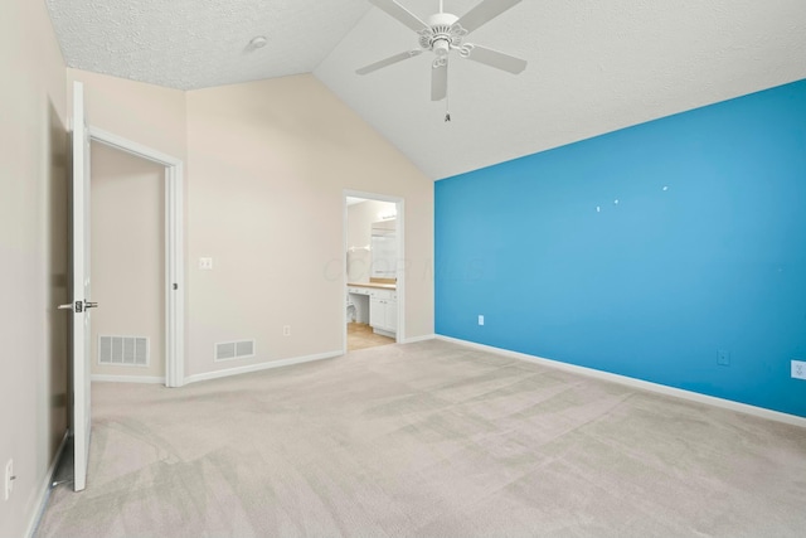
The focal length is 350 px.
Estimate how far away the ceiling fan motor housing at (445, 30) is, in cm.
183.7
